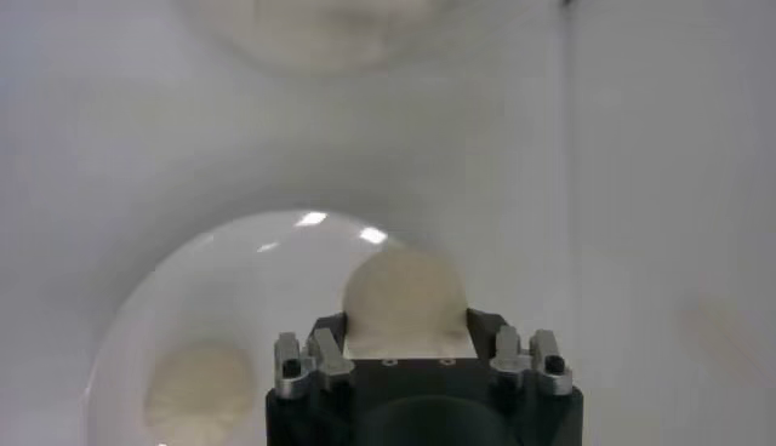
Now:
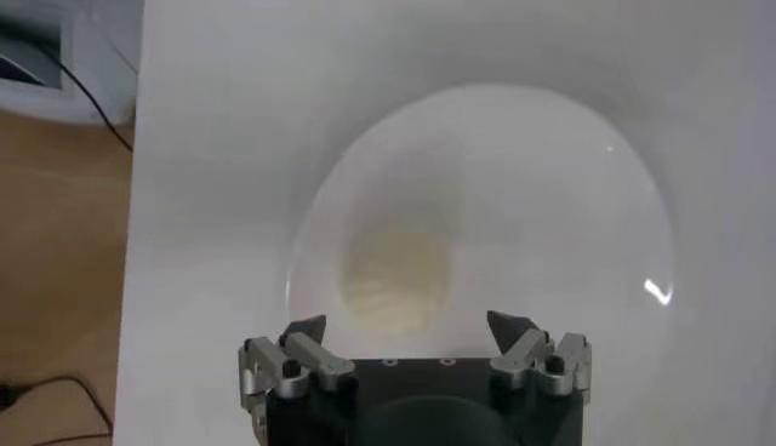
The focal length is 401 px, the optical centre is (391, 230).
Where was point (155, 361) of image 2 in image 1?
out of view
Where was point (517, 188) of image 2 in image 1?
[307, 290]
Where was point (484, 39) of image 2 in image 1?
[255, 173]
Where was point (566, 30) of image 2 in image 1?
[327, 154]
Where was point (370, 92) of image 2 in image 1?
[155, 235]
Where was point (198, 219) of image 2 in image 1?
out of view
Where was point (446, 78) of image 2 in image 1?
[225, 210]
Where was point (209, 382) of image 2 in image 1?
out of view
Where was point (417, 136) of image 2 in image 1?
[202, 265]
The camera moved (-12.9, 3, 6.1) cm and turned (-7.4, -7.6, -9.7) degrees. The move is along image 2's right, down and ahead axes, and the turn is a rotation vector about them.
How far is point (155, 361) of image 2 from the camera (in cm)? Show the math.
Same point in image 1: out of view, so can't triangulate
Depth by eye ≈ 28.1 cm
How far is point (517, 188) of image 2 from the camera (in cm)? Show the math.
Same point in image 1: (307, 290)
Lens distortion: small
With the camera's turn undone = (307, 290) rotated by (7.4, 7.6, 9.7) degrees = (357, 227)
Disparity in x = 357 - 517 = -160 px
Pixels from centre = 357 - 391 = -34 px
Depth = (focal length × move right - pixels from centre × move ahead) / disparity = (401 × (-12.9) - (-34) × 6.1) / (-160) = (-5172.9 - (-207.4)) / (-160) = -4965.5 / (-160) = 31.0 cm
